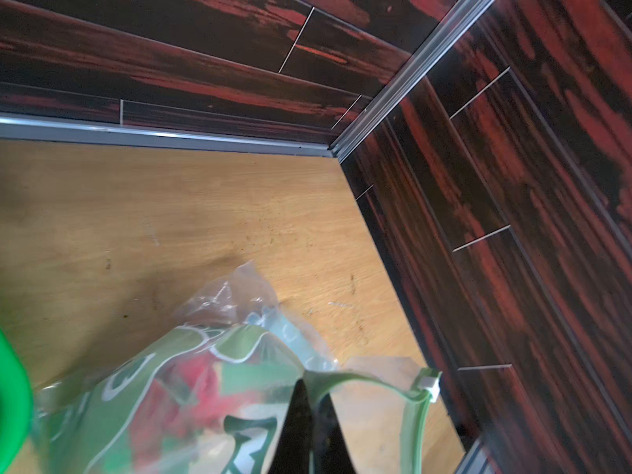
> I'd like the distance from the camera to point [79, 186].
35.4 cm
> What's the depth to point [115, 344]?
31.0 cm
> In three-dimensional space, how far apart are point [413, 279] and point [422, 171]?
23.7 cm
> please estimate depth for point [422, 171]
60.3 cm
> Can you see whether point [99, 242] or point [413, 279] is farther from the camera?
point [413, 279]
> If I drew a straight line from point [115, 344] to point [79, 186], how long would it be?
21.0 cm
